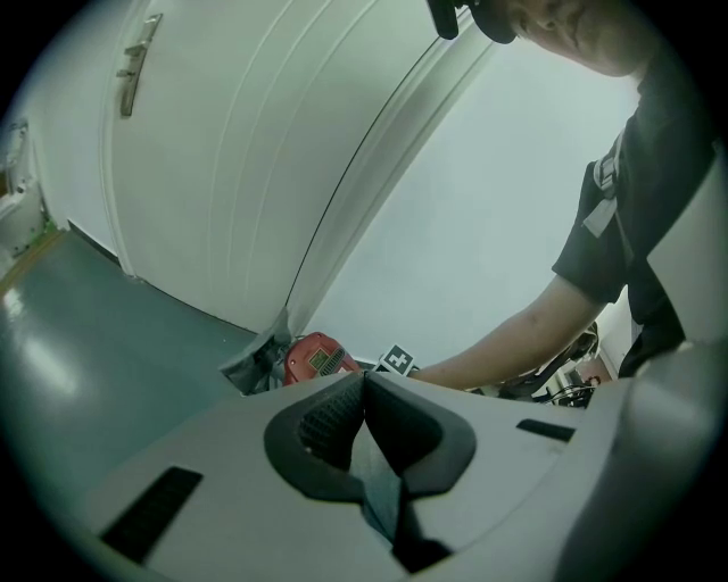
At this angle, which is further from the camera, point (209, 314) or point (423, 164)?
point (209, 314)

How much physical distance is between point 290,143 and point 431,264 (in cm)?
50.7

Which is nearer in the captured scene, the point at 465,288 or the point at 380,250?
the point at 380,250

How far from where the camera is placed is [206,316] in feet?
2.32

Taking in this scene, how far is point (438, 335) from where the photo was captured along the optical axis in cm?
79.7

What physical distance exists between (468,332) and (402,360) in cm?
62.0

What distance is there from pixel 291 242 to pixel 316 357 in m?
0.35

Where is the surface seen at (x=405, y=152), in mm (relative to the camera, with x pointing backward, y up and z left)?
(-313, 303, -88)

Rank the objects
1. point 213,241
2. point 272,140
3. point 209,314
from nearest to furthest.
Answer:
point 272,140 < point 213,241 < point 209,314

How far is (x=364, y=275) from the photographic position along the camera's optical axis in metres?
0.55

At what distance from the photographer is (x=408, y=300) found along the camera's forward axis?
0.63 meters

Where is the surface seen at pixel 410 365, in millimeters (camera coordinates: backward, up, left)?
(-356, -167, -99)

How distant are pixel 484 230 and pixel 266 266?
70.1cm

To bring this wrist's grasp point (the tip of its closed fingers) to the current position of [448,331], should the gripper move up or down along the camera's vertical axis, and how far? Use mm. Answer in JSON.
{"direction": "down", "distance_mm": 146}

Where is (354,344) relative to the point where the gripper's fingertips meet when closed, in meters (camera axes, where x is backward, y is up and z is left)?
(-0.739, -0.226, 0.064)

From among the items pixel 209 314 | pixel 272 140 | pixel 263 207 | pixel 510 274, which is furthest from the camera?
pixel 209 314

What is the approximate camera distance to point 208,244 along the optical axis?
467 millimetres

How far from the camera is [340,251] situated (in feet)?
1.54

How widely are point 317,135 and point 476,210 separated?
44.0 centimetres

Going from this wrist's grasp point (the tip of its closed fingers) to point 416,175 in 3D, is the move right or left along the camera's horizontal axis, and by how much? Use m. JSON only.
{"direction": "right", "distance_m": 0.113}

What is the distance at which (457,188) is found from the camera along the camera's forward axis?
14.35 inches

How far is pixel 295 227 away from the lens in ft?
1.47

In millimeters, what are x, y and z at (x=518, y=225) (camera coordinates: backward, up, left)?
(-414, 203, -478)

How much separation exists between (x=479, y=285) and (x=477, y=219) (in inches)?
10.50

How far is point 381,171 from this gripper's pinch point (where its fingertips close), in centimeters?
39.9

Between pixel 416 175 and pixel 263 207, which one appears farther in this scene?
pixel 263 207

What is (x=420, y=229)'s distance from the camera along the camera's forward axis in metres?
0.44
